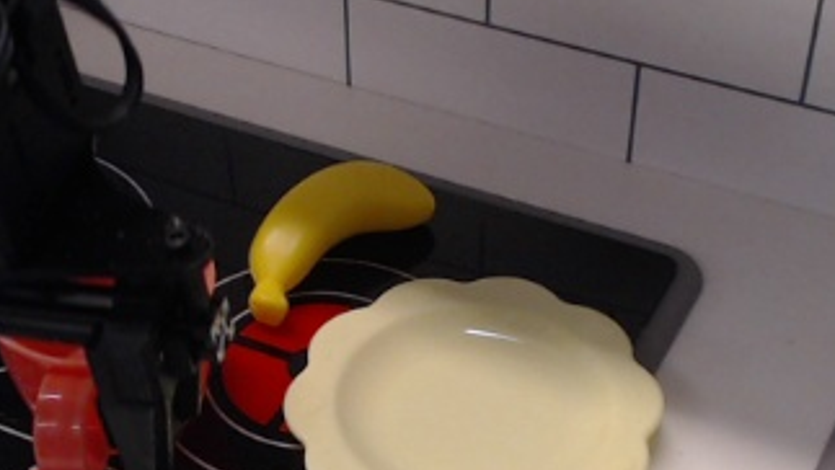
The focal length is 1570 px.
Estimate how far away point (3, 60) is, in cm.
28.5
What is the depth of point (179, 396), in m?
0.361
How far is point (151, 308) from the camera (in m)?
0.319
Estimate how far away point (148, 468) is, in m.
0.349
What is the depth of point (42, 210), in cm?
32.0
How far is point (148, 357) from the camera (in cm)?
31.9
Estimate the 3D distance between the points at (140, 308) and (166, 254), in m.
0.015
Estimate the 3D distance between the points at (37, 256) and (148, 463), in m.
0.056
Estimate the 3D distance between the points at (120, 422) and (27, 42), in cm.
8.1
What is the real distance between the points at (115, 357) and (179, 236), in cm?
2.8
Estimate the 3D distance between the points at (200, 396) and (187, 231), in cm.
5.6
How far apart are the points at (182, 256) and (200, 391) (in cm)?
5.6
